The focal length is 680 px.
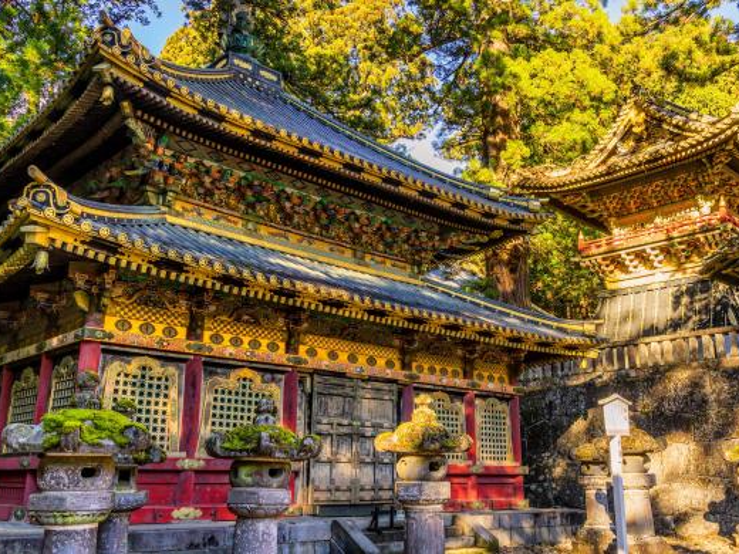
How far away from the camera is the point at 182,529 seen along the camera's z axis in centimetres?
868

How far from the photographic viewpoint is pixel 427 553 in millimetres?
7669

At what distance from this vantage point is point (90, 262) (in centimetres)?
931

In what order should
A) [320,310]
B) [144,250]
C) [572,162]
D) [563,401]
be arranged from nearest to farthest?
[144,250], [320,310], [563,401], [572,162]

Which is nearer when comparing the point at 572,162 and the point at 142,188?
the point at 142,188

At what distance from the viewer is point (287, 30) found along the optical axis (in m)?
22.8

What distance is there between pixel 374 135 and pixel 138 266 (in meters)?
15.5

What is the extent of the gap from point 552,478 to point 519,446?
247cm

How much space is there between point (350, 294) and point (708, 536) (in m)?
8.99

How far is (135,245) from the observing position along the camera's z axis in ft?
28.1

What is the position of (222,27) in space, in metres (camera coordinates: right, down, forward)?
(-4.59, -7.82, 21.67)

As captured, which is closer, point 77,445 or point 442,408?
point 77,445

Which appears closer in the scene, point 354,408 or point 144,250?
point 144,250

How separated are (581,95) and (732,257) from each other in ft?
23.2

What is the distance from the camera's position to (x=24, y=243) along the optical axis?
8190mm

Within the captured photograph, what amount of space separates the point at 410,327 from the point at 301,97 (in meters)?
13.5

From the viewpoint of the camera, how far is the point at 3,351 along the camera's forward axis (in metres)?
11.8

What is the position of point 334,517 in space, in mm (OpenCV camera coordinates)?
(-550, 3853, 10964)

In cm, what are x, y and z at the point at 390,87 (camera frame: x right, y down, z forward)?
(72, -649, 2332)

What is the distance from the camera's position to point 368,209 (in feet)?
46.1

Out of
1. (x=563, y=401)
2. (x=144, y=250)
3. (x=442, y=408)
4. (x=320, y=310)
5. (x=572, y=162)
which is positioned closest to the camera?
(x=144, y=250)

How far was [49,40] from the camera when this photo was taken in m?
17.9

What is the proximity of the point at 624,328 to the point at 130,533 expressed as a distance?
15668 millimetres
